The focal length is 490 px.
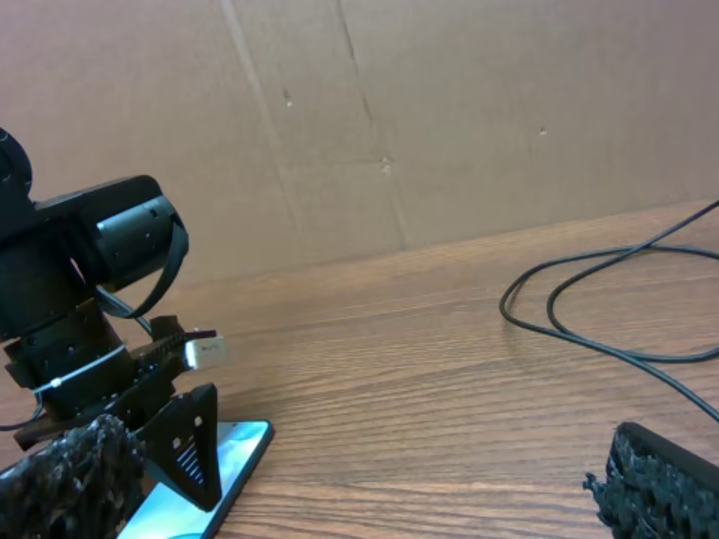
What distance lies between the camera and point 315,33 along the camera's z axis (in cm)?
54.7

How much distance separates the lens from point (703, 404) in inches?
11.01

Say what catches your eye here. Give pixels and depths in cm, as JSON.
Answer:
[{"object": "cardboard wall", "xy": [424, 120], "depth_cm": 56.2}]

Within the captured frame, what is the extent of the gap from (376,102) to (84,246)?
0.373 m

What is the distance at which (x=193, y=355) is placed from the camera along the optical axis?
35.6cm

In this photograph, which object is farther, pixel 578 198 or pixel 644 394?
pixel 578 198

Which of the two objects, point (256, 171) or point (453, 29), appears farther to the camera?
point (256, 171)

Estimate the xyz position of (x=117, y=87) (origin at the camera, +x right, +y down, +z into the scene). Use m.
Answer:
(-0.315, -0.238, 0.639)

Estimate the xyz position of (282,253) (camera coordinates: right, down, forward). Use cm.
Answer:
(-10.9, -2.3, 70.0)

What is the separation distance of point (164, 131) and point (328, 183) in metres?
0.234

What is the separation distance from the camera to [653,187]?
20.98 inches

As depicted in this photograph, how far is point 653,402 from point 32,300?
0.381 metres

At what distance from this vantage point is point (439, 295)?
51.2 cm

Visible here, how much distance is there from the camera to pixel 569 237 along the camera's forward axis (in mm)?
537

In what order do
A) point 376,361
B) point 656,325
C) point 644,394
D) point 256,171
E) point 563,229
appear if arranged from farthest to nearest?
point 256,171 → point 563,229 → point 376,361 → point 656,325 → point 644,394

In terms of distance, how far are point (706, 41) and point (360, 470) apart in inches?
20.14

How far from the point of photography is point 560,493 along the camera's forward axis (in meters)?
0.272

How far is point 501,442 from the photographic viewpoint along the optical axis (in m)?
0.317
